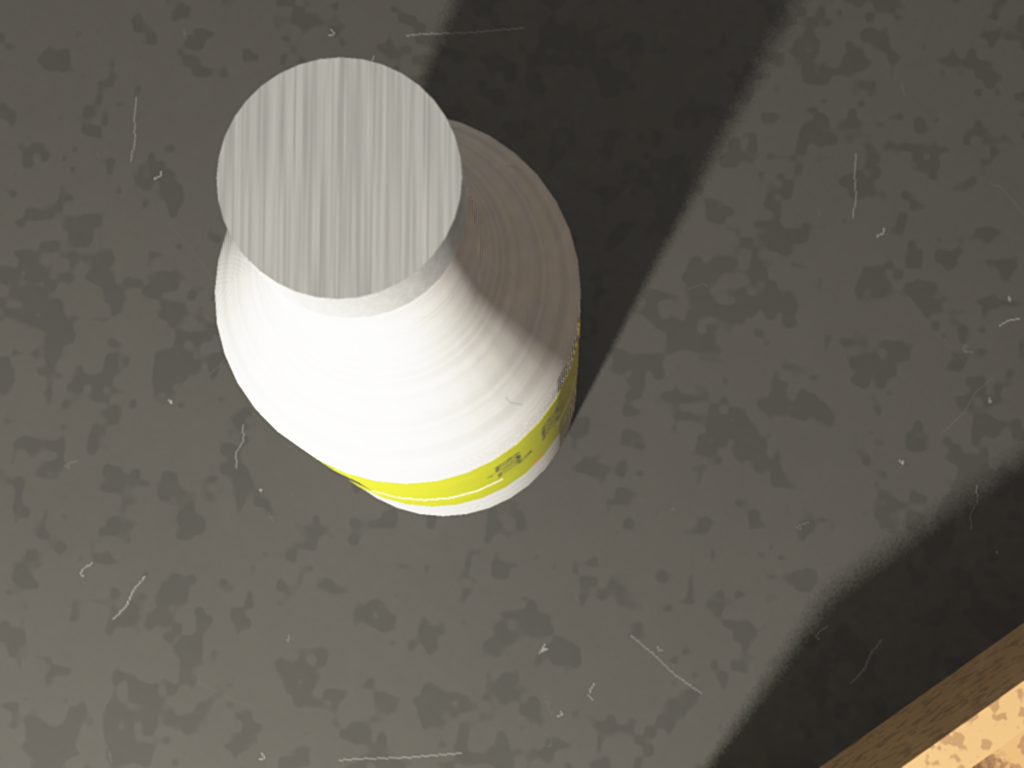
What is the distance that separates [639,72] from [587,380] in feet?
0.236

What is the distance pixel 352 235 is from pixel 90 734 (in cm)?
25.5

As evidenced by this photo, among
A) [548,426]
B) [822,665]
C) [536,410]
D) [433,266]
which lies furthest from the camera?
[822,665]

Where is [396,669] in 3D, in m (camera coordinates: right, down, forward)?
(-0.026, 0.064, 0.492)

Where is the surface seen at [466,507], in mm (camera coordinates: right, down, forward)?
(-10, 26, 474)

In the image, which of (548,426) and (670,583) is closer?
(548,426)

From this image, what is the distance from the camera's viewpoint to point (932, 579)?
19.35 inches

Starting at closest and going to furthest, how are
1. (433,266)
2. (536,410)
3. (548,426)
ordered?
(433,266), (536,410), (548,426)

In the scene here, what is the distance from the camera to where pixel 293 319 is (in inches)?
12.47

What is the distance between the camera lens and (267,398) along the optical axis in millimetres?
353

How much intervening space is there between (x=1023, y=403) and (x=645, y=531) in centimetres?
9.0

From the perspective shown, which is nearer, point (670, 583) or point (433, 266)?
point (433, 266)

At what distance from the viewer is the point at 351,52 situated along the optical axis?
50.8cm

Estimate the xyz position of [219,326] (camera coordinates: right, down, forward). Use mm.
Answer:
(-48, -9, 361)

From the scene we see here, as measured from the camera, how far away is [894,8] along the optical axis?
50.6cm

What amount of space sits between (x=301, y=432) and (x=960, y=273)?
20.1 centimetres

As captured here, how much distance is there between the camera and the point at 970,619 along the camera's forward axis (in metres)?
0.490

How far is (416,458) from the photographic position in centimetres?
35.4

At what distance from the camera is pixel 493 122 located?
19.89 inches

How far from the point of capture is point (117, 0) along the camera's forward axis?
0.511m

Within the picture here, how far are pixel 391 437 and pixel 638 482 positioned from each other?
0.158m

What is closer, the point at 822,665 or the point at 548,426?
the point at 548,426
